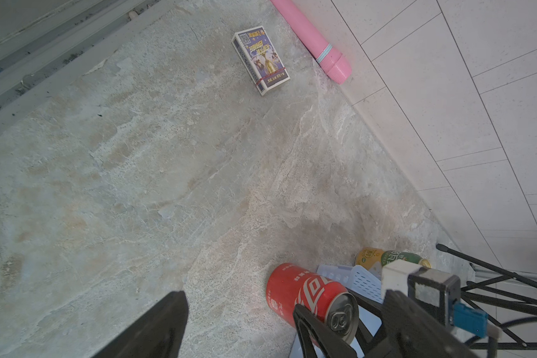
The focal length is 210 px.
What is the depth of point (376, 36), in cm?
37.9
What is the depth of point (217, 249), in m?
0.268
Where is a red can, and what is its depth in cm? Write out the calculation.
Position in the image: (296, 285)
Opposite edges: (267, 285), (358, 321)
Span in the image = sqrt((358 - 267)^2 + (321 - 285)^2) = 98 px
Real span ≈ 11.8 cm
Depth = focal length * real span / span in the image = 210 * 11.8 / 98 = 25.3 cm
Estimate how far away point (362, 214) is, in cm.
43.9
